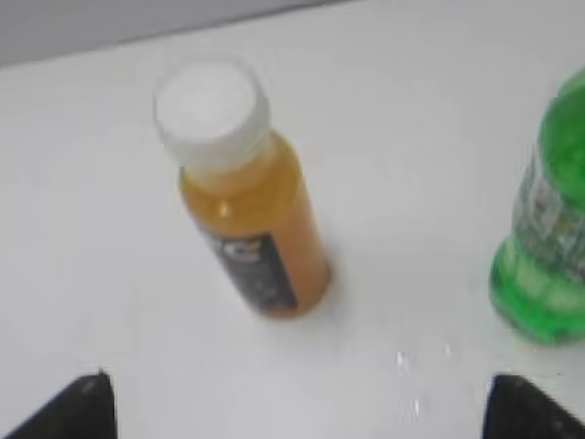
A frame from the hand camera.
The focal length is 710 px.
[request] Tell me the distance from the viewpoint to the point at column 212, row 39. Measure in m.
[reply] about 0.535 m
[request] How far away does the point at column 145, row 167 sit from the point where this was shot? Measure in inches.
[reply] about 19.1 in
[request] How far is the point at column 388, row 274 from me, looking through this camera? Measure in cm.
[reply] about 42.2 cm
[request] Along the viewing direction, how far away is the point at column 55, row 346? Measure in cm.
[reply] about 42.9 cm
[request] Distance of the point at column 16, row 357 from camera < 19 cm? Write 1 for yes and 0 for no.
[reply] 0
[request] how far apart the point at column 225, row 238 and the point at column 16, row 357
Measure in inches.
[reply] about 7.9 in
